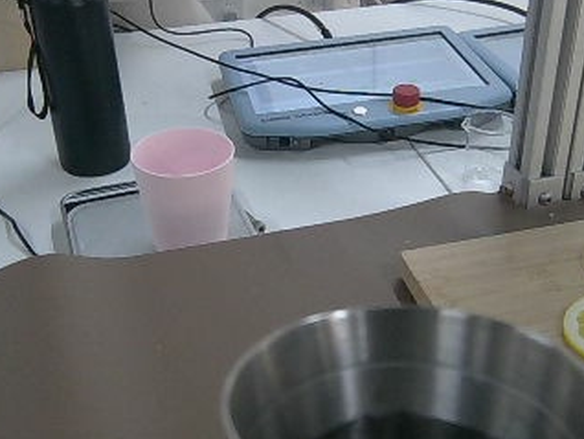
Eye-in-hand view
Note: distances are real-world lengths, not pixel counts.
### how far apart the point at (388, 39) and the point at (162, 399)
Roughly 70.7 cm

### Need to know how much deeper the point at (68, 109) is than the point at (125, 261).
Roughly 26.7 cm

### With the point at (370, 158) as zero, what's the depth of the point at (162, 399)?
Roughly -41.8 cm

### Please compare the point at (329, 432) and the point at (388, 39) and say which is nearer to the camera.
The point at (329, 432)

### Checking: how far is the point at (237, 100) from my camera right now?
Roughly 92.4 cm

